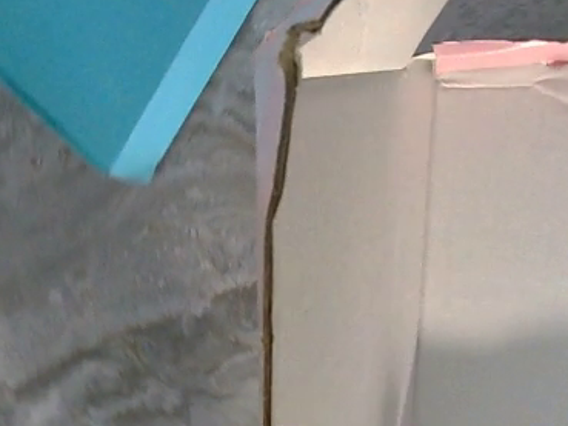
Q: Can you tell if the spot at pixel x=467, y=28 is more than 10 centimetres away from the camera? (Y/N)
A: Y
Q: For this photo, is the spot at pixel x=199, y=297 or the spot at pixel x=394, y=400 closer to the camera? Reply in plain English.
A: Between the spot at pixel x=199, y=297 and the spot at pixel x=394, y=400, the one more in the foreground is the spot at pixel x=394, y=400.
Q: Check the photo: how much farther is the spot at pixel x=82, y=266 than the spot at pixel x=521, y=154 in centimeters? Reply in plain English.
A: From the camera, the spot at pixel x=82, y=266 is more distant than the spot at pixel x=521, y=154 by 12.5 centimetres.
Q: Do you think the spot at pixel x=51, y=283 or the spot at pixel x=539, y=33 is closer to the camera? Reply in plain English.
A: Between the spot at pixel x=51, y=283 and the spot at pixel x=539, y=33, the one closer to the camera is the spot at pixel x=539, y=33.
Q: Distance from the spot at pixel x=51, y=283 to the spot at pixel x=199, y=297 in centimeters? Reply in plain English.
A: Straight-line distance, the spot at pixel x=199, y=297 to the spot at pixel x=51, y=283: 10.8 centimetres.
